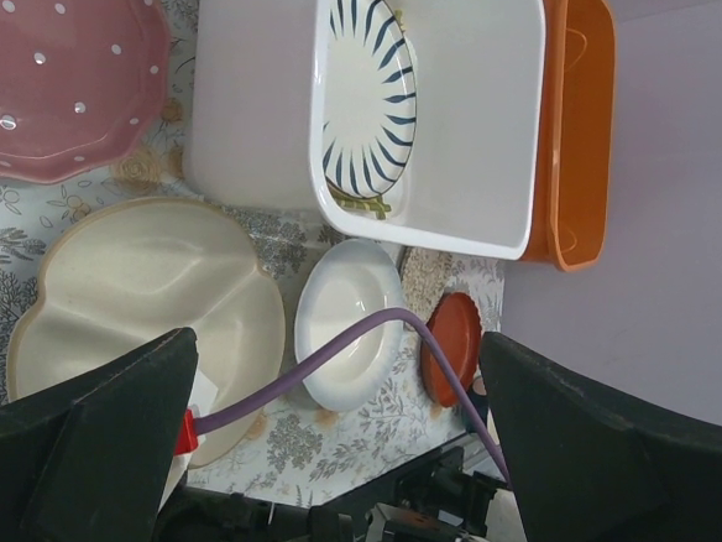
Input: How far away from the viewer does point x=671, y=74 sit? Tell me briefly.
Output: About 80.5 cm from the camera.
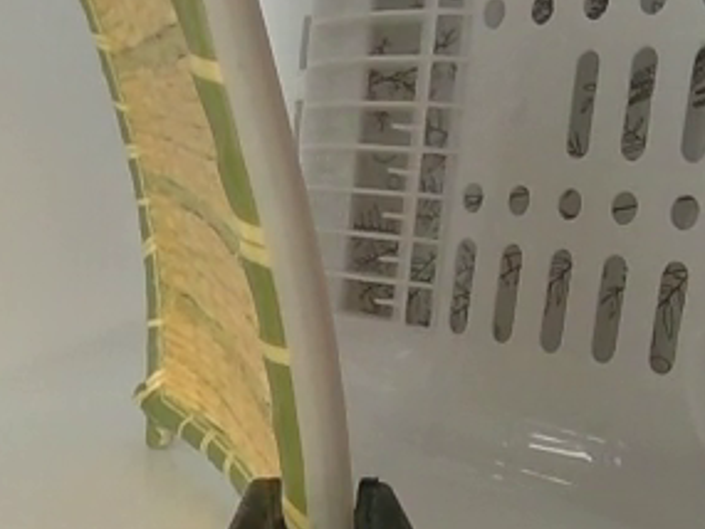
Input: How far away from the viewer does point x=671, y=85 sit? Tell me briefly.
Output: About 26.8 cm from the camera.
